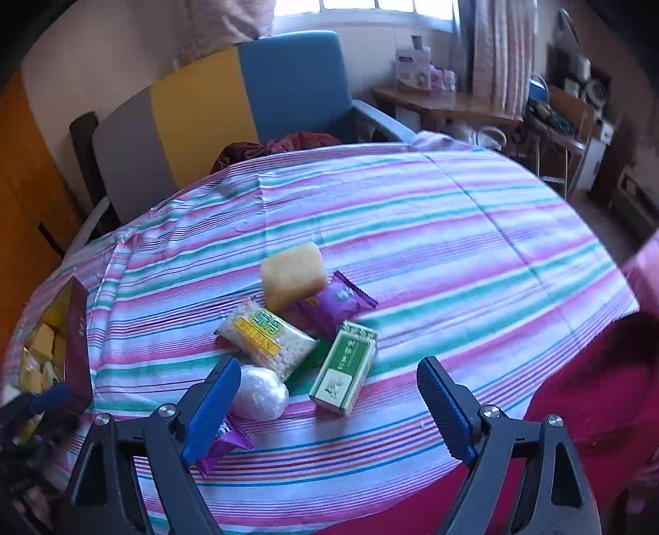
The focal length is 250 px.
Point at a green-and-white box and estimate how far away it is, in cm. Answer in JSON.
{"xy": [345, 375], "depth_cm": 18.2}
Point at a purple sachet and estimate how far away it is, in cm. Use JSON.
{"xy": [336, 303], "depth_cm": 22.8}
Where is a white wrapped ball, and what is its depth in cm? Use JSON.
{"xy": [260, 393], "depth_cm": 17.3}
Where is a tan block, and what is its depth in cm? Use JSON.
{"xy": [293, 275], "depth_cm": 24.8}
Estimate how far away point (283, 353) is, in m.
0.213
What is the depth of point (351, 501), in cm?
14.3
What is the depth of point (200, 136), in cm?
74.2
